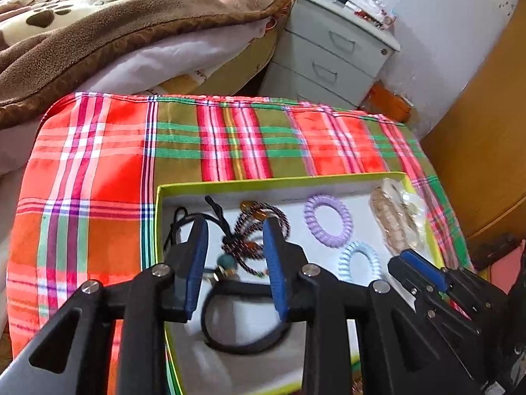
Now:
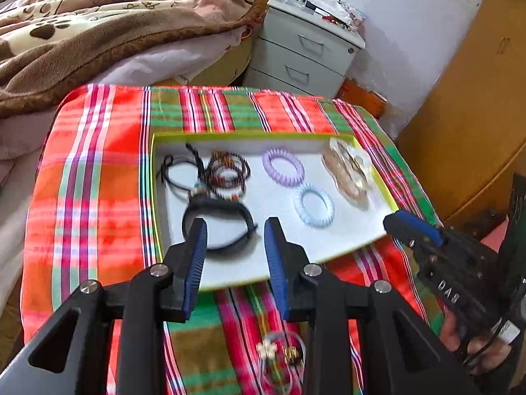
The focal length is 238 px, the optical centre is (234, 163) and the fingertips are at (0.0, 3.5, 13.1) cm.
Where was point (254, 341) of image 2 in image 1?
out of view
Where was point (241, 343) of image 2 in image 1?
out of view
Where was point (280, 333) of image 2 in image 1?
out of view
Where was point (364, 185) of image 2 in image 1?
[417, 244]
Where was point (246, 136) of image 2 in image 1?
[288, 181]
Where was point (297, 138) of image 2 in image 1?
[347, 181]
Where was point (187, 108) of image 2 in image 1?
[206, 129]
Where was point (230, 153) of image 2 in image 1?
[265, 205]
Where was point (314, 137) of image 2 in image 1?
[365, 177]
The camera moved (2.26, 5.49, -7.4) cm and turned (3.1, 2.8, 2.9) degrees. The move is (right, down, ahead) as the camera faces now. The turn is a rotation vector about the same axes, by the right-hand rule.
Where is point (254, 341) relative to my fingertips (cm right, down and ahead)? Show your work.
Same point in image 1: out of view, so can't triangulate
Estimated depth ~ 15.3 cm
Right of the camera ~ 1.6 cm
Down from the camera ~ 14.4 cm
From the fingertips = (right, down, depth) - fingertips = (1.6, 14.4, 15.3) - (0.0, 3.5, 13.1) = (1.6, 10.9, 2.2) cm
Between the fingers? no
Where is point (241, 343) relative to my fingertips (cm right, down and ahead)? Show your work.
Same point in image 1: out of view, so can't triangulate
Estimated depth ~ 15.0 cm
Right of the camera ~ 0.6 cm
Down from the camera ~ 14.4 cm
From the fingertips = (right, down, depth) - fingertips = (0.6, 14.4, 15.0) - (0.0, 3.5, 13.1) = (0.6, 10.9, 1.9) cm
Between the fingers? no
